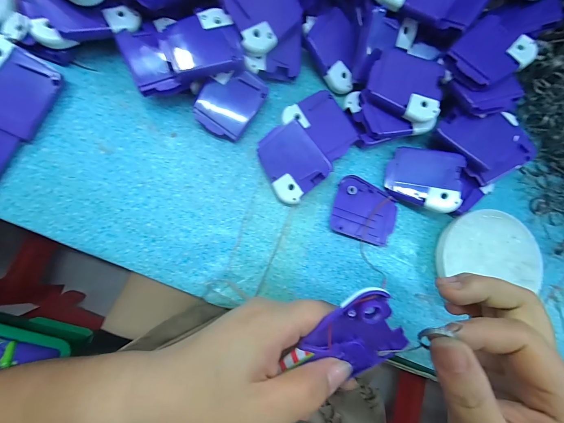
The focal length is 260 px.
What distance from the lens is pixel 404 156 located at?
0.235 m

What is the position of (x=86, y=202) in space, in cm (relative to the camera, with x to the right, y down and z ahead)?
(-16.1, -0.7, 21.3)

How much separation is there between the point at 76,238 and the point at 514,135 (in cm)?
37.7

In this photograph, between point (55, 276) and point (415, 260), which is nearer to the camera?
point (415, 260)

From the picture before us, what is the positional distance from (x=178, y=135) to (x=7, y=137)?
0.417 feet

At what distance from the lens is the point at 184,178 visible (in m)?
0.225

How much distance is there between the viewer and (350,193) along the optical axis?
23.2cm

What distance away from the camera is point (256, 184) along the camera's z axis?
0.759 ft

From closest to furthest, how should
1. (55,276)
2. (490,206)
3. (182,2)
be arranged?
(182,2), (490,206), (55,276)

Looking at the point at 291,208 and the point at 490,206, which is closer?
the point at 291,208

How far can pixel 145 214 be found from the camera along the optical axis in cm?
21.7

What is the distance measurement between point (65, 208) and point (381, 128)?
272 millimetres

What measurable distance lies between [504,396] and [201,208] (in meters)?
0.229

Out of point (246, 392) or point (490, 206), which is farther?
point (490, 206)

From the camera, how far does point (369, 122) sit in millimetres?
224

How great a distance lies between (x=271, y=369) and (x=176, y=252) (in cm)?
12.4

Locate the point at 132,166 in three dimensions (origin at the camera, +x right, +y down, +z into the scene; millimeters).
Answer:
(-128, -39, 220)

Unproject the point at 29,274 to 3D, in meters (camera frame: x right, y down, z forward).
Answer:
(-0.725, 0.181, 0.739)

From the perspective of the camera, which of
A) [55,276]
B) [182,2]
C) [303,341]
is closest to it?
[303,341]

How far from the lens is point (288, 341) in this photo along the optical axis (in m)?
0.139

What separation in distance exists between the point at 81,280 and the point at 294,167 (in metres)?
0.991

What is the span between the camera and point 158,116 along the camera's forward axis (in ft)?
0.743

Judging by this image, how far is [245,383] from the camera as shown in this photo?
0.127m
